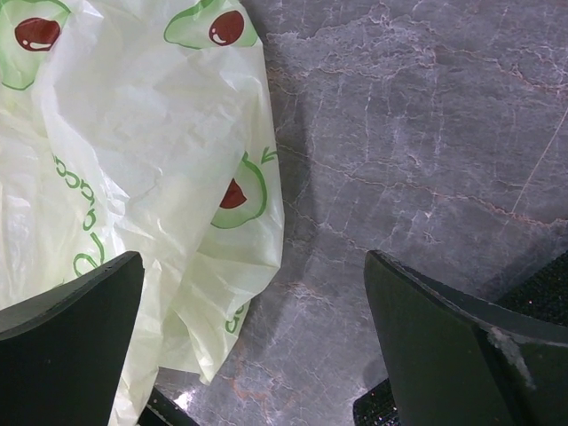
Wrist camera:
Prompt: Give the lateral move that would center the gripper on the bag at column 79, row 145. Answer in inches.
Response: left 3.1 inches

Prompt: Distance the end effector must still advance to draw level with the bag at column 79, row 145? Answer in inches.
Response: 2.0 inches

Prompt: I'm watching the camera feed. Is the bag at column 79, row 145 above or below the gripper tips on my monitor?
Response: above

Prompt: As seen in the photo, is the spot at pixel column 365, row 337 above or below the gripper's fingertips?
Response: below

